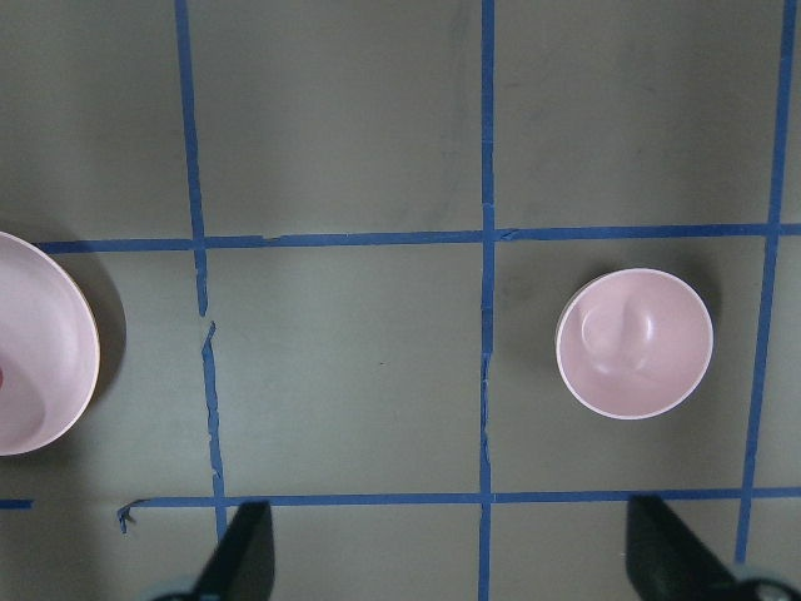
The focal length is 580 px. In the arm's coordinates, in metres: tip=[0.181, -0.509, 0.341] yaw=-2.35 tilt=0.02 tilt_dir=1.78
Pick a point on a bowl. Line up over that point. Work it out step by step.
Bowl: pixel (635, 328)
Where the gripper would land: (424, 322)
Offset right in the image: about 0.181 m
Offset up in the image: about -0.008 m
Image right, in the arm's axes = (cos(yaw), sin(yaw)) = (cos(-2.35), sin(-2.35)) = (-0.703, -0.711)
Image up, in the arm's axes = (-sin(yaw), cos(yaw)) = (0.711, -0.703)
Move = offset right * image right + offset up * image up = 0.181 * (-0.703, -0.711) + (-0.008) * (0.711, -0.703) = (-0.133, -0.123) m
New position = tip + move = (0.181, -0.509) + (-0.133, -0.123) = (0.048, -0.632) m
Distance to move = sqrt((-0.133)^2 + (-0.123)^2) = 0.181 m
Lined up before the move (within 0.02 m)? 0.181 >= 0.02, so no
